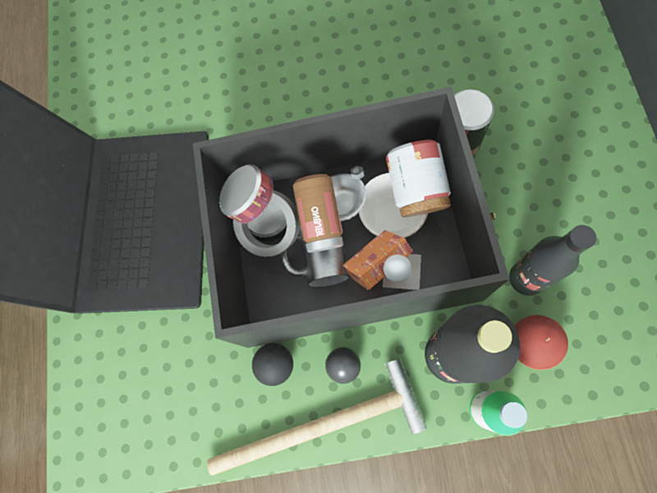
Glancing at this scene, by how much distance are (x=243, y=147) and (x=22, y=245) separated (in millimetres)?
384

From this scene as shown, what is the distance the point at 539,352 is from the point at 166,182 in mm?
698

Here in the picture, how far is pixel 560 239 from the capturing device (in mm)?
622

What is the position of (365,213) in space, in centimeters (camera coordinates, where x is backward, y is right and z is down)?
(-84.0, 6.5, -5.7)

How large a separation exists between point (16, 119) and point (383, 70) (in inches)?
25.39

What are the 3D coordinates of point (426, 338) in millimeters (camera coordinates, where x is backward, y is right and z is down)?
(-794, 160, 149)

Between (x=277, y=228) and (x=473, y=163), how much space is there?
338 mm

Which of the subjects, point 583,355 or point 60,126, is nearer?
point 583,355

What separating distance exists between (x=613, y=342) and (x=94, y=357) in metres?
0.86

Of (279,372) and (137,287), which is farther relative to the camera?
(137,287)

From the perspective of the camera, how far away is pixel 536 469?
4.615 feet

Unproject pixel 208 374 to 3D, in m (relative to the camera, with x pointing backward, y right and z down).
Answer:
(-0.815, -0.201, 0.214)

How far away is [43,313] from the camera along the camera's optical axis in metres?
1.70

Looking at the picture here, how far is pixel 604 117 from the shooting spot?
2.849 ft

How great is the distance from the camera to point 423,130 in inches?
32.19

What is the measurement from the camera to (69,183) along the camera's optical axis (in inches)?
34.48

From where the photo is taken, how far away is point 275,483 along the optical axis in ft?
4.82

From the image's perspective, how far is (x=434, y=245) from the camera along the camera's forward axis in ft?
2.73

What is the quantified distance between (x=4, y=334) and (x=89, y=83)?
44.51 inches

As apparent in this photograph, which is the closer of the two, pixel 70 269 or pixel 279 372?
pixel 279 372

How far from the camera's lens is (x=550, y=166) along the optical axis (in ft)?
2.80
